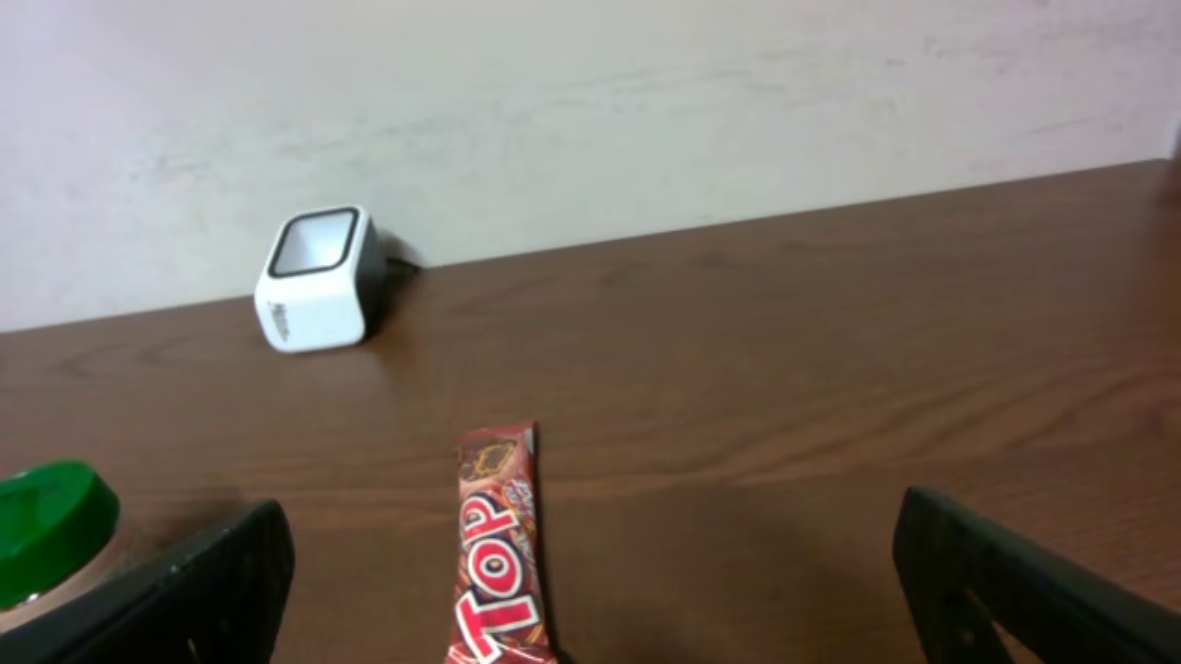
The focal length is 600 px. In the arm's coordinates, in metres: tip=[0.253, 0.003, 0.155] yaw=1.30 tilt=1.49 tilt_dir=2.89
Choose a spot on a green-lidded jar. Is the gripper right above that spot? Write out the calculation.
Green-lidded jar: at (67, 535)
Going straight down, the gripper lands: below the picture
Gap right in the picture: about -0.230 m
Gap up in the picture: about 0.104 m
Picture right, in the arm's axes = (cos(yaw), sin(yaw)) = (cos(1.30), sin(1.30)) = (0.267, 0.964)
Picture up, in the arm's axes = (-sin(yaw), cos(yaw)) = (-0.964, 0.267)
Move = gap right * picture right + gap up * picture up = -0.230 * (0.267, 0.964) + 0.104 * (-0.964, 0.267) = (-0.162, -0.194) m
Target = tip + move = (0.253, 0.003) + (-0.162, -0.194) = (0.091, -0.191) m
Distance to move = sqrt((-0.162)^2 + (-0.194)^2) = 0.253 m
Lined up (within 0.02 m)? 0.253 >= 0.02, so no
